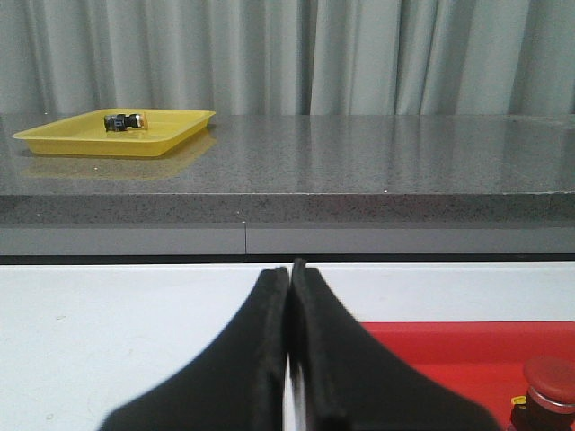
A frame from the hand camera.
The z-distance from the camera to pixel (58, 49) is 109 centimeters.
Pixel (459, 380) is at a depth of 37 centimeters.
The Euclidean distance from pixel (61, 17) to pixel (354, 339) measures 122 centimeters.
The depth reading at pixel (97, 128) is 94 centimeters.
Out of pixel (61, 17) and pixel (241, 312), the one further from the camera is pixel (61, 17).
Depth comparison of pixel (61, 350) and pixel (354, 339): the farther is pixel (61, 350).
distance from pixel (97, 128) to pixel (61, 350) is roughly 63 centimeters
